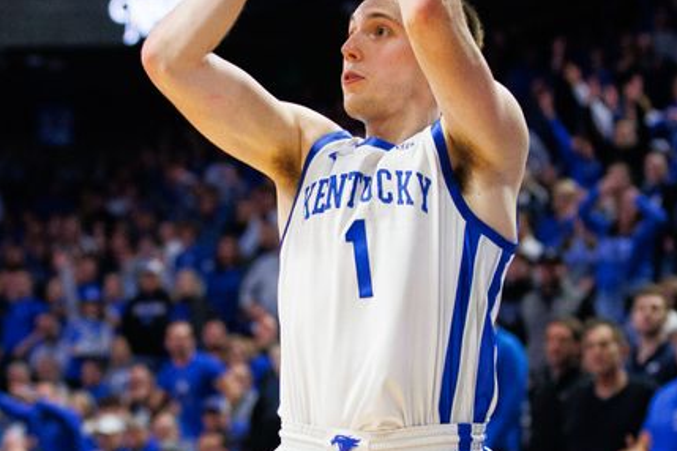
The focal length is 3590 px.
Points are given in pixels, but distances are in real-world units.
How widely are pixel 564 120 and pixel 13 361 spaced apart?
5159 mm

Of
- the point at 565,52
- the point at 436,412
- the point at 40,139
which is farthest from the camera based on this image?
the point at 40,139

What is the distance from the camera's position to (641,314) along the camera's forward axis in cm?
1807

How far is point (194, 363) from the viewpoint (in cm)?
2520

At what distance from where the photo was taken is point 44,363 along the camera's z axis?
2800 cm

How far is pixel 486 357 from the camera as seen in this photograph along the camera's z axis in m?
7.60

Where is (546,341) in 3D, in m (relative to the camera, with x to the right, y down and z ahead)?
(1.14, 0.64, 19.73)

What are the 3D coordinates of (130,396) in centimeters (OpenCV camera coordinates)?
(-150, 123, 2582)

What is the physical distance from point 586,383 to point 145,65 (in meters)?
9.49

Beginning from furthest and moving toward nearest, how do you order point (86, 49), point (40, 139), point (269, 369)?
point (40, 139)
point (86, 49)
point (269, 369)

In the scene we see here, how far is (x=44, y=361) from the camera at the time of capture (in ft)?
91.9

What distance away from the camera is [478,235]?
756 cm

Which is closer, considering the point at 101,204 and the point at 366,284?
the point at 366,284

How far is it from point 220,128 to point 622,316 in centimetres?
1456

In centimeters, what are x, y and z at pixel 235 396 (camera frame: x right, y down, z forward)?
(-69, 115, 2416)

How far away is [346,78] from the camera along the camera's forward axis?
818 cm

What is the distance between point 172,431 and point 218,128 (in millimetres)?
15759

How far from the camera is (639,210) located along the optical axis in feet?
73.1

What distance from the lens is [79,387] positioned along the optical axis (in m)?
29.6

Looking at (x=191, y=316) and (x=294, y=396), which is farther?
(x=191, y=316)

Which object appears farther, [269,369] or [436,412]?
[269,369]

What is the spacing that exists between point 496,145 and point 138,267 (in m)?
26.0

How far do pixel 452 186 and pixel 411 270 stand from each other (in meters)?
0.25
